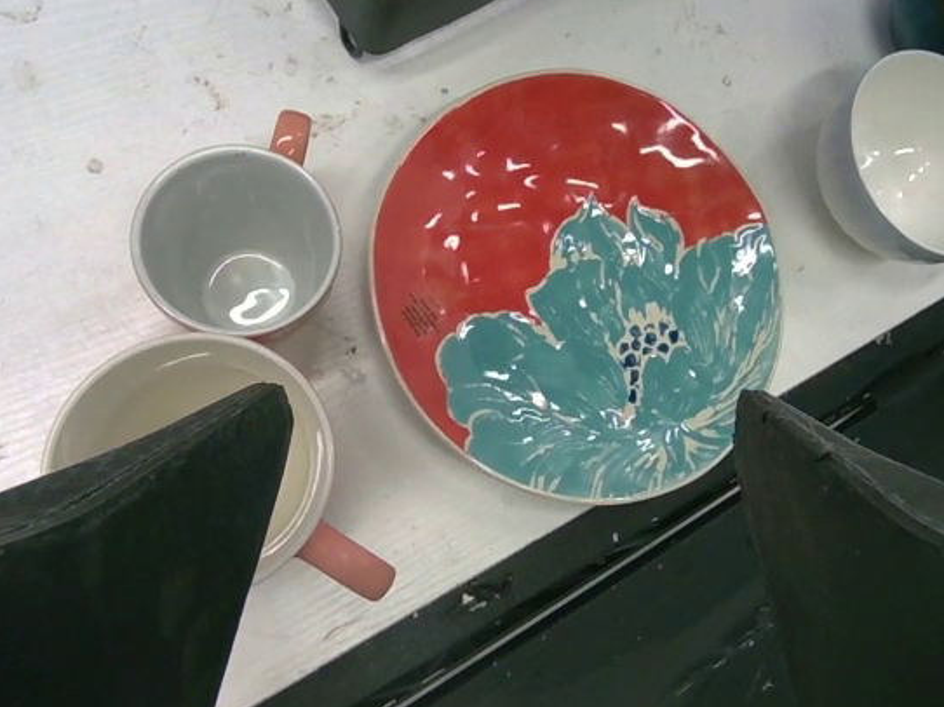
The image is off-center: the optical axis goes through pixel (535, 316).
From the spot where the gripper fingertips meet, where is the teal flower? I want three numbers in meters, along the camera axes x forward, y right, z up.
(0.222, 0.033, -0.021)

